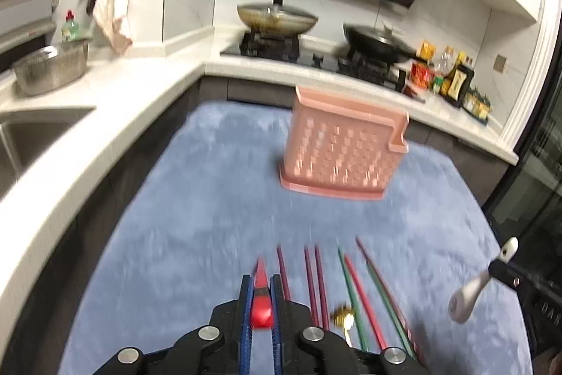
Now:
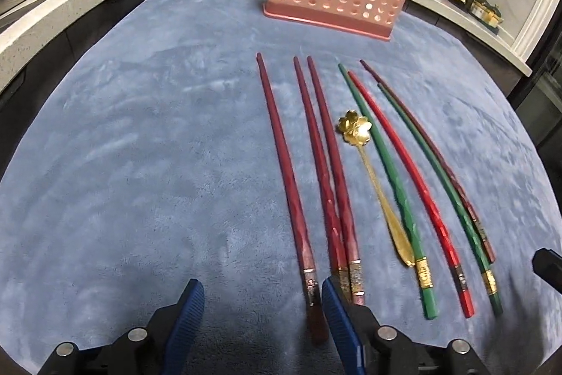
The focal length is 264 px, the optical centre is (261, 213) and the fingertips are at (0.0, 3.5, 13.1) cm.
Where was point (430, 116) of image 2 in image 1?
[405, 282]
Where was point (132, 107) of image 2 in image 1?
[189, 297]
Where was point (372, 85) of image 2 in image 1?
[361, 265]
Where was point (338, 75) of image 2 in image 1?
[336, 261]
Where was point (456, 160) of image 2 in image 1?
[418, 319]
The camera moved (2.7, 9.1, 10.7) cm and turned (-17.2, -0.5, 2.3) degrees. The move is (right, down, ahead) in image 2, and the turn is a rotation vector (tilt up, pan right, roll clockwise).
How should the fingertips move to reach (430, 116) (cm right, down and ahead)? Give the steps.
In image 1: (405, 282)
Lens distortion: too large to triangulate
Depth ≈ 21.8 cm
Right of the camera ≈ 17.4 cm
Down from the camera ≈ -10.0 cm
Offset = (right, down, depth) - fingertips = (17.4, -10.0, 21.8) - (0.0, 3.5, 13.1) = (17.4, -13.5, 8.7) cm
Would closing now pinch that exact spot? no
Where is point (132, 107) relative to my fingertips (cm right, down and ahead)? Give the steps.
In image 1: (189, 297)
Lens distortion: too large to triangulate
Depth ≈ 18.0 cm
Right of the camera ≈ -10.3 cm
Down from the camera ≈ -8.4 cm
Offset = (right, down, depth) - fingertips = (-10.3, -8.4, 18.0) - (0.0, 3.5, 13.1) = (-10.3, -11.9, 4.9) cm
Would closing now pinch that exact spot? no
